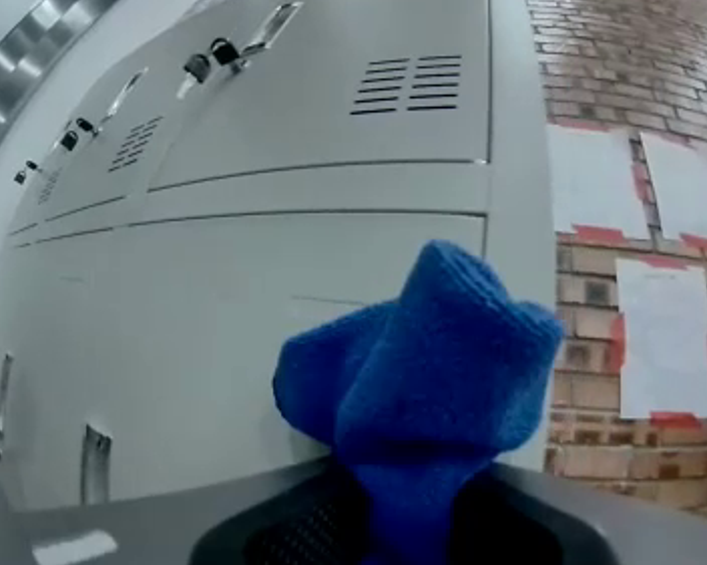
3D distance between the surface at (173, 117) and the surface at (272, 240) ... 23.4 cm
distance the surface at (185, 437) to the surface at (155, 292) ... 9.4 cm
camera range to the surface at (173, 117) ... 28.0 cm
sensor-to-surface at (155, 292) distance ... 18.7 cm
